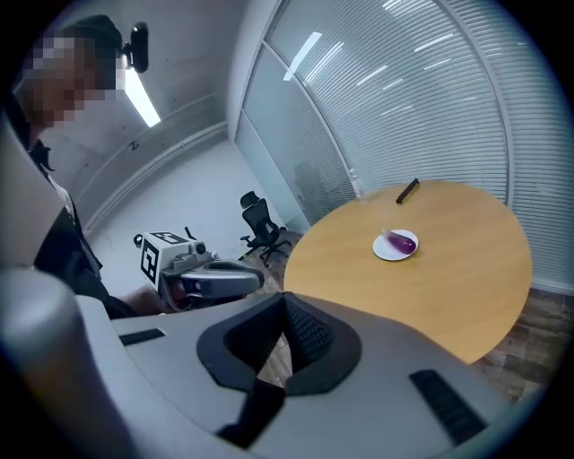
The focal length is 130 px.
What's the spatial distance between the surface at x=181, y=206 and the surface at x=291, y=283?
~3.23 m
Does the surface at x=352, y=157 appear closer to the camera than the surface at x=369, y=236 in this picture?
no
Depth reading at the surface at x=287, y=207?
~2.60 m
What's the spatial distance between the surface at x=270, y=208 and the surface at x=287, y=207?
~0.74 m
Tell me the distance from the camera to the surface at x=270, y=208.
~3.21 m
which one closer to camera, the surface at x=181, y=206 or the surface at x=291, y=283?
the surface at x=291, y=283
